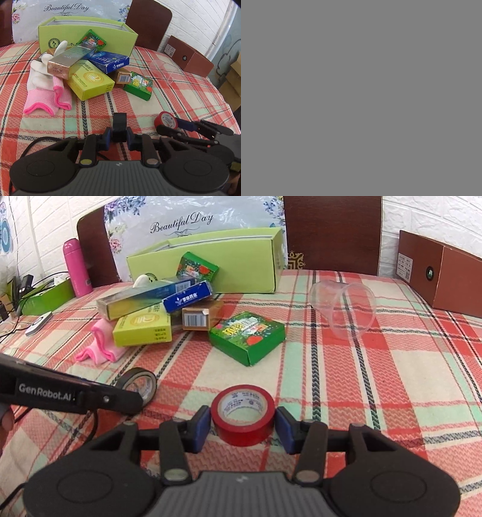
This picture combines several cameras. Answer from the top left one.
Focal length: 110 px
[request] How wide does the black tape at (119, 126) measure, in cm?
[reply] 1.9 centimeters.
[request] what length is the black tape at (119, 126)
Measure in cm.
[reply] 4.1 centimeters.
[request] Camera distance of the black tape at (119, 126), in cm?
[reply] 14.2 centimeters.
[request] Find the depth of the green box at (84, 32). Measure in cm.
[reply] 23.5 centimeters.
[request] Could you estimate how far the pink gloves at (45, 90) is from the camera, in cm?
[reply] 16.3 centimeters.
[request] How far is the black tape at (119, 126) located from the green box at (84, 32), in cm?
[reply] 24.4 centimeters.
